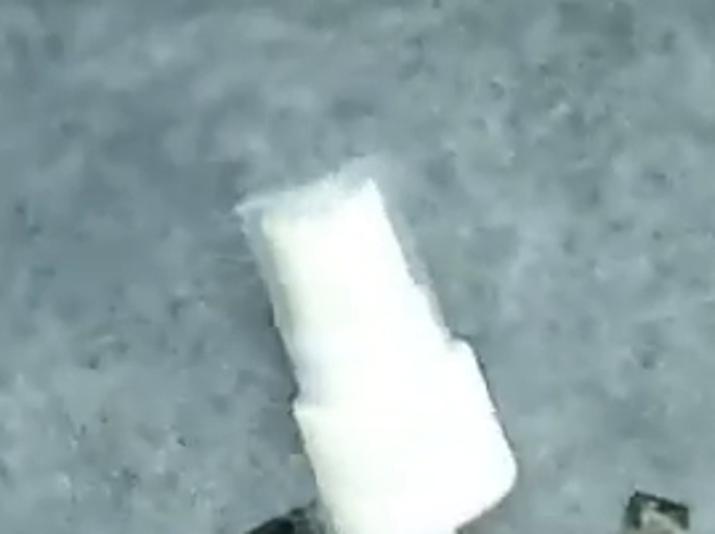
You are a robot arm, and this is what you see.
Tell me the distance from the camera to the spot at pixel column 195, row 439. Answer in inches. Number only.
6.1
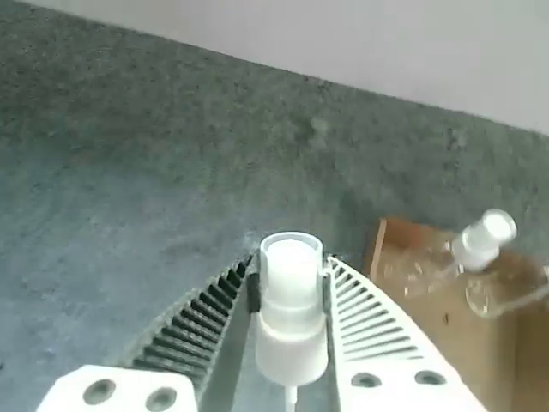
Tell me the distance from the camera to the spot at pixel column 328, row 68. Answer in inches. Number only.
15.7
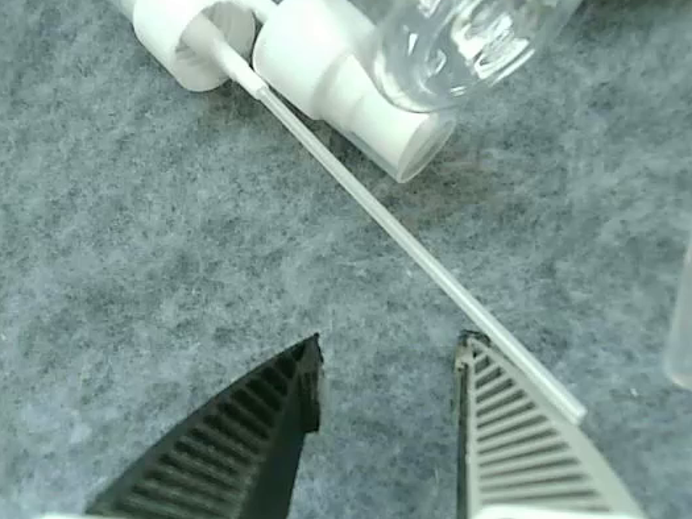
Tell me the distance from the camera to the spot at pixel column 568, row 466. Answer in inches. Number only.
3.5
